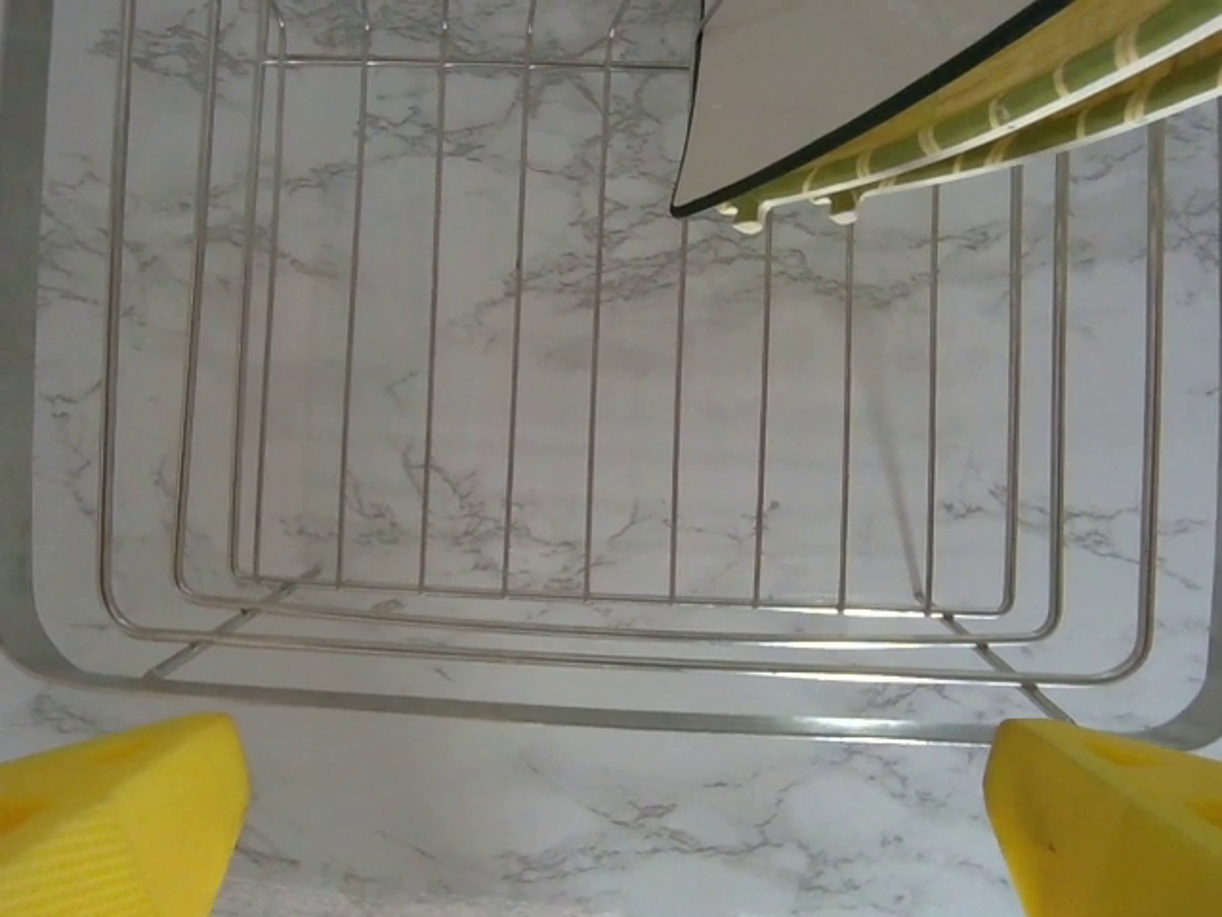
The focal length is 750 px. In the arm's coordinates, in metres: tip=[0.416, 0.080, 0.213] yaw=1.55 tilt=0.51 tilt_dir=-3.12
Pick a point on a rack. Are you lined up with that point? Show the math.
Rack: at (575, 612)
Where the gripper would land: (629, 599)
Gap right in the image ~ -0.021 m
Gap up in the image ~ -0.004 m
Image right, in the arm's axes = (cos(yaw), sin(yaw)) = (cos(1.55), sin(1.55)) = (0.021, 1.000)
Image up, in the arm's axes = (-sin(yaw), cos(yaw)) = (-1.000, 0.021)
Move = gap right * image right + gap up * image up = -0.021 * (0.021, 1.000) + (-0.004) * (-1.000, 0.021) = (0.004, -0.021) m
Target = tip + move = (0.416, 0.080) + (0.004, -0.021) = (0.420, 0.059) m
Distance to move = sqrt(0.004**2 + (-0.021)**2) = 0.021 m
Lined up (within 0.02 m)? 0.021 >= 0.02, so no
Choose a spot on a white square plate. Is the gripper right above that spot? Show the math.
White square plate: at (860, 79)
Where the gripper would land: (629, 599)
Gap right in the image ~ 0.060 m
Gap up in the image ~ 0.142 m
Image right, in the arm's axes = (cos(yaw), sin(yaw)) = (cos(1.55), sin(1.55)) = (0.021, 1.000)
Image up, in the arm's axes = (-sin(yaw), cos(yaw)) = (-1.000, 0.021)
Move = gap right * image right + gap up * image up = 0.060 * (0.021, 1.000) + 0.142 * (-1.000, 0.021) = (-0.141, 0.063) m
Target = tip + move = (0.416, 0.080) + (-0.141, 0.063) = (0.275, 0.143) m
Distance to move = sqrt((-0.141)**2 + 0.063**2) = 0.154 m
Lined up (within 0.02 m)? 0.154 >= 0.02, so no
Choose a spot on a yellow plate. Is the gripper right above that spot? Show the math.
Yellow plate: at (1032, 106)
Where the gripper would land: (629, 599)
Gap right in the image ~ 0.095 m
Gap up in the image ~ 0.127 m
Image right, in the arm's axes = (cos(yaw), sin(yaw)) = (cos(1.55), sin(1.55)) = (0.021, 1.000)
Image up, in the arm's axes = (-sin(yaw), cos(yaw)) = (-1.000, 0.021)
Move = gap right * image right + gap up * image up = 0.095 * (0.021, 1.000) + 0.127 * (-1.000, 0.021) = (-0.125, 0.098) m
Target = tip + move = (0.416, 0.080) + (-0.125, 0.098) = (0.291, 0.178) m
Distance to move = sqrt((-0.125)**2 + 0.098**2) = 0.159 m
Lined up (within 0.02 m)? 0.159 >= 0.02, so no
